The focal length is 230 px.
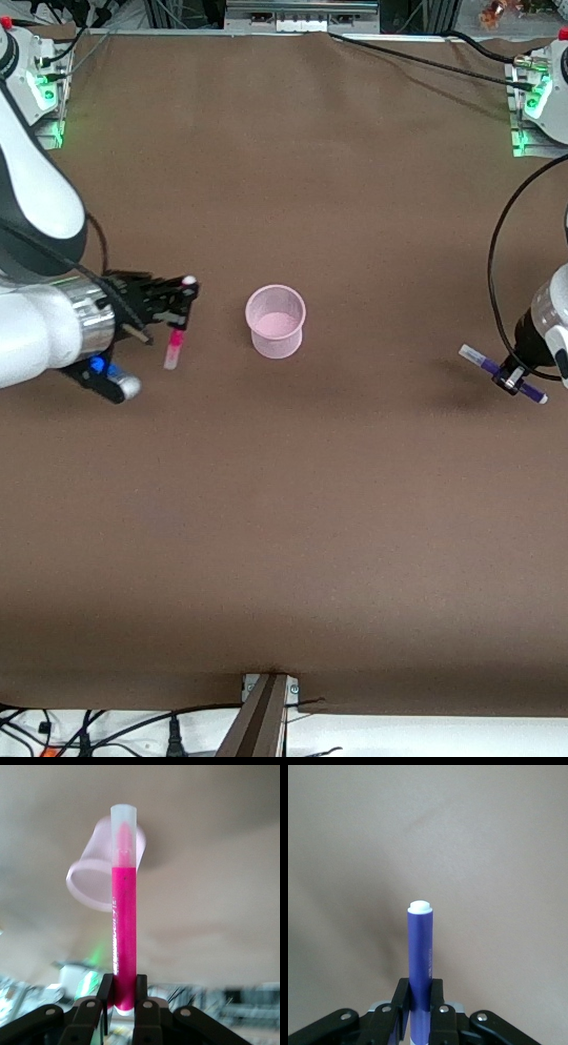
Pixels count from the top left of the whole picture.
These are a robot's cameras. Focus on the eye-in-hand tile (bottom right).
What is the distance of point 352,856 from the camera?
0.953ft

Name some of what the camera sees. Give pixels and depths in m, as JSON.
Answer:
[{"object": "pen", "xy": [420, 951], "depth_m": 0.139}]

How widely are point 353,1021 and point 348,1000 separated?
244 mm

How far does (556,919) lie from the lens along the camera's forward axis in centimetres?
31.9

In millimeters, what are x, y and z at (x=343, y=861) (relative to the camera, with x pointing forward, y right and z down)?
(291, -107, -56)

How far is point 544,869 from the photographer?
305 millimetres

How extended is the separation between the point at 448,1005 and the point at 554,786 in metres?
0.31

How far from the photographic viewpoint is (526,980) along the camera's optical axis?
13.12 inches

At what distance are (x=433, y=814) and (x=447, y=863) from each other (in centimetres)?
6.3

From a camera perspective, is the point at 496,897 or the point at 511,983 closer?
the point at 496,897

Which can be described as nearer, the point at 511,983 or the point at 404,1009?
the point at 404,1009

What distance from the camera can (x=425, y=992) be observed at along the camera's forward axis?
147 millimetres

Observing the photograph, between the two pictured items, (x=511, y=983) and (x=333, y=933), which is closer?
(x=333, y=933)

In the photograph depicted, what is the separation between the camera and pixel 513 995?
0.34 meters

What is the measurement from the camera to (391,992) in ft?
1.07

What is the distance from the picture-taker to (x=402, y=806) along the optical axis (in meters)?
0.28

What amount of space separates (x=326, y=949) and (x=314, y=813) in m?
0.17

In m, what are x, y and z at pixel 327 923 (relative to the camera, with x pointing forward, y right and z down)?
(0.303, -0.134, 0.024)
